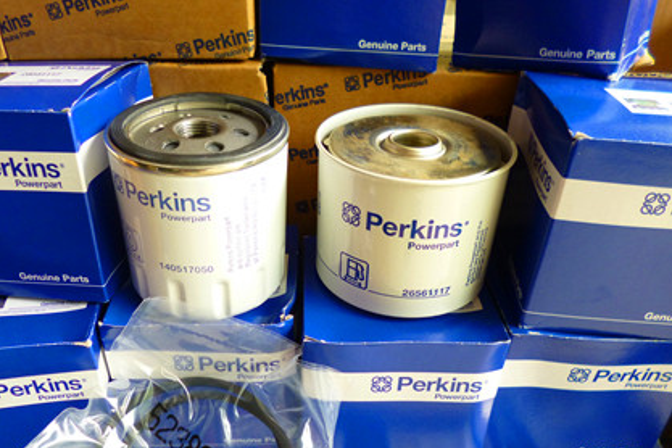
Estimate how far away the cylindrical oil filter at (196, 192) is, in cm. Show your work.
Endpoints: (196, 93), (196, 317)
Physical size ≈ 10.7 cm
Size in the image = 317 − 93 = 224 px
Focal length ≈ 560 px
Depth = focal length × physical size ÷ size in the image = 560 × 10.7 ÷ 224 = 26.8 cm
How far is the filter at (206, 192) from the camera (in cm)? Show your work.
Endpoints: (195, 93), (195, 317)
Physical size ≈ 10.7 cm
Size in the image = 317 − 93 = 224 px
Depth = focal length × physical size ÷ size in the image = 560 × 10.7 ÷ 224 = 26.8 cm
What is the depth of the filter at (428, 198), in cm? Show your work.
Endpoints: (415, 104), (415, 318)
Physical size ≈ 10.3 cm
Size in the image = 318 − 104 = 214 px
Depth = focal length × physical size ÷ size in the image = 560 × 10.3 ÷ 214 = 27.0 cm
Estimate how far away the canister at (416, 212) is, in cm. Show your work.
Endpoints: (416, 104), (416, 318)
Physical size ≈ 10.4 cm
Size in the image = 318 − 104 = 214 px
Depth = focal length × physical size ÷ size in the image = 560 × 10.4 ÷ 214 = 27.2 cm
